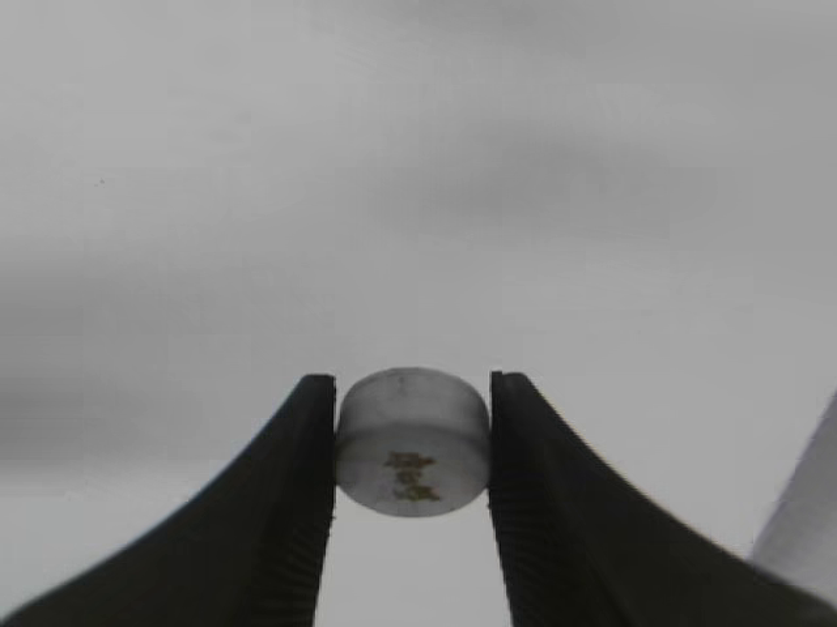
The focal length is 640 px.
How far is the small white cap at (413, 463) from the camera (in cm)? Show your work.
Real size ≈ 2.7 cm
Opposite edges: (413, 367), (413, 517)
Size in the image = 517 - 367 = 150 px
Depth = focal length × real size / size in the image = 640 × 2.7 / 150 = 11.5 cm
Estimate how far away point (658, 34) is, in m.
0.282
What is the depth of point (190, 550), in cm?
6.8
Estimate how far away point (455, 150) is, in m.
0.288
